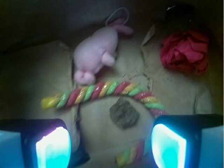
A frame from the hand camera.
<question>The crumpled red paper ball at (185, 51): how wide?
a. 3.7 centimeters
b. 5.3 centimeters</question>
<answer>b.</answer>
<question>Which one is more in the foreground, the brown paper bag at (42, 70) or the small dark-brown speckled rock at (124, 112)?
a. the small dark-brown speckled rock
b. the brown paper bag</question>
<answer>a.</answer>
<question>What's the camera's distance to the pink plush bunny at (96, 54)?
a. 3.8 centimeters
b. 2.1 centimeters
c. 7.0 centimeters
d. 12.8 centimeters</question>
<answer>d.</answer>
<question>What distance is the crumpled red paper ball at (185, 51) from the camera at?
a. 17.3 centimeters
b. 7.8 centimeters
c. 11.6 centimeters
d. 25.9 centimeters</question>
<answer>c.</answer>
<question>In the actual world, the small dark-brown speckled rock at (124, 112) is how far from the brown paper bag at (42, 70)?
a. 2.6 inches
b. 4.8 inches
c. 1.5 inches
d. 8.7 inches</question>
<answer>b.</answer>
